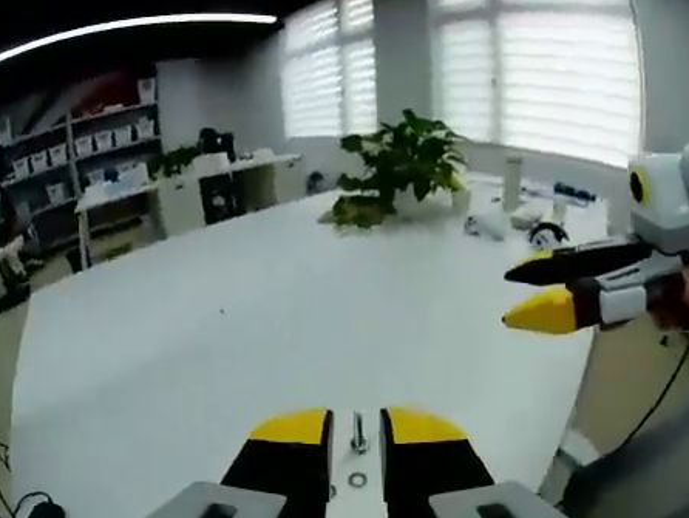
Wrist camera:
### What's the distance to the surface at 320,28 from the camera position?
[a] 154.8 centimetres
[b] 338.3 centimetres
b

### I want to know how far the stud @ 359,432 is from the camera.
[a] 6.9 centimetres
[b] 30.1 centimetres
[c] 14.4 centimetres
b

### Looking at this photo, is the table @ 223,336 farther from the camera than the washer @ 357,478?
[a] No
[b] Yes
b

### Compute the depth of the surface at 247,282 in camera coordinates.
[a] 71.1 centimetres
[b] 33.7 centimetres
a

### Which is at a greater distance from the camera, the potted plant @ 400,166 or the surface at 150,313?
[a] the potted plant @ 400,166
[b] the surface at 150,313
a

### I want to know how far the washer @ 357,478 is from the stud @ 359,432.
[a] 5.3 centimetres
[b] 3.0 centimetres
a

